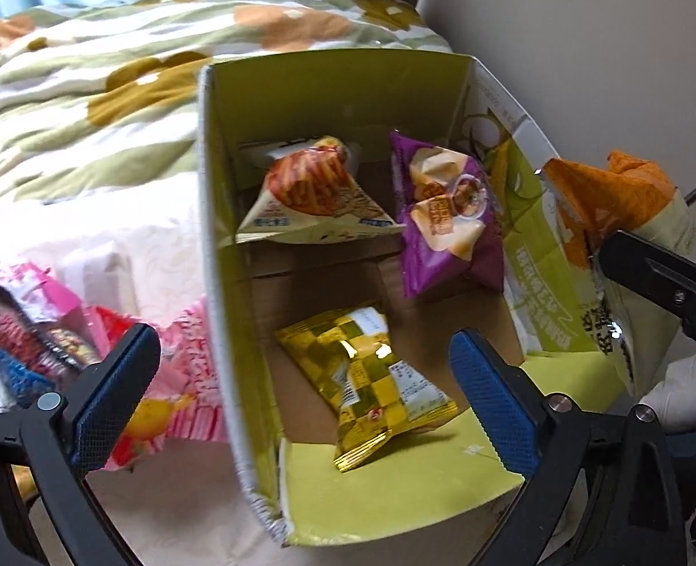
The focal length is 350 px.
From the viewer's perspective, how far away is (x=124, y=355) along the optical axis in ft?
0.275

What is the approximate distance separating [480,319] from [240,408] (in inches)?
9.03

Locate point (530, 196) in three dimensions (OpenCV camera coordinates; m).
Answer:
(0.154, -0.066, 0.260)

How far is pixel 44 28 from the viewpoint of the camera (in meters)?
0.545

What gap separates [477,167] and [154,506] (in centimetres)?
35.7

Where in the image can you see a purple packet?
[450, 217]

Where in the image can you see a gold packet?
(366, 383)

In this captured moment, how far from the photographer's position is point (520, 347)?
289 millimetres

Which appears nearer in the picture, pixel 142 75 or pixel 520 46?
pixel 142 75

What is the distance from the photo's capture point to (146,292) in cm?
25.8

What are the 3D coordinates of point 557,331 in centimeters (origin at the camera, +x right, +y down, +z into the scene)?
(17.1, 4.5, 25.1)

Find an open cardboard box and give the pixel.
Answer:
[244, 198]

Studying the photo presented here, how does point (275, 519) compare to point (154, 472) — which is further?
point (154, 472)

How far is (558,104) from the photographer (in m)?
0.683

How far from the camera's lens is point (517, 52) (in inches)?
29.25

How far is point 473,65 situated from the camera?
27.0cm

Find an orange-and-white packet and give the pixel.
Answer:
(312,194)

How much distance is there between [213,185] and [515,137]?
0.801 feet

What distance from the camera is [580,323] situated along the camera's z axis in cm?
22.6

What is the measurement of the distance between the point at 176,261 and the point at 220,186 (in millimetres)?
112
